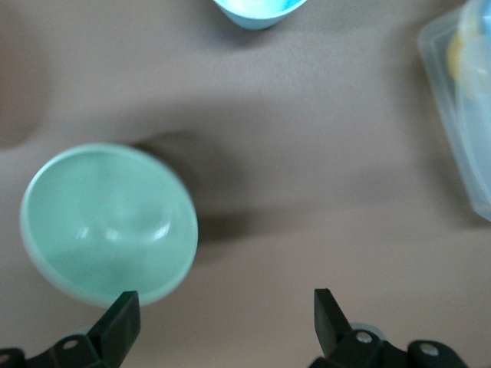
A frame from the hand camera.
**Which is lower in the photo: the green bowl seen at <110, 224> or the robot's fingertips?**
The robot's fingertips.

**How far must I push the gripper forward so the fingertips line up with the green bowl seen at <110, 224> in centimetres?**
11.8 centimeters.

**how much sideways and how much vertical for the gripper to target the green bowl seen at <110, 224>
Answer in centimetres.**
Left 11.8 centimeters, up 0.9 centimeters.

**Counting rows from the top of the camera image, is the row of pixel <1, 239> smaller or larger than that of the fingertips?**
Smaller.

